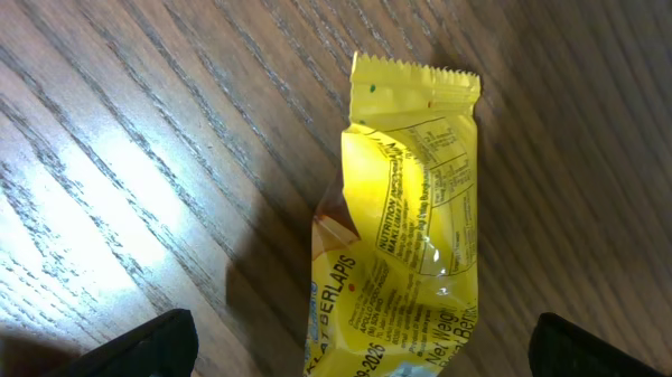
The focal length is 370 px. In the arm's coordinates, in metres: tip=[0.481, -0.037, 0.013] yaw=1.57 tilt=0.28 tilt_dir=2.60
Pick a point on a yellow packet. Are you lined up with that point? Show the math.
Yellow packet: at (394, 235)
Going straight down, the gripper lands at: (357, 330)
Gap right in the image ≈ 0.008 m
Gap up in the image ≈ 0.027 m
Image right, in the arm's axes = (cos(yaw), sin(yaw)) = (cos(1.57), sin(1.57)) = (0.001, 1.000)
Image up, in the arm's axes = (-sin(yaw), cos(yaw)) = (-1.000, 0.001)
Move = gap right × image right + gap up × image up = 0.008 × (0.001, 1.000) + 0.027 × (-1.000, 0.001) = (-0.027, 0.008) m
Goal = tip + move = (0.481, -0.037) + (-0.027, 0.008) = (0.454, -0.029) m
Length of the move = √((-0.027)² + 0.008²) = 0.028 m
Lined up (within 0.02 m)? 0.028 ≥ 0.02, so no
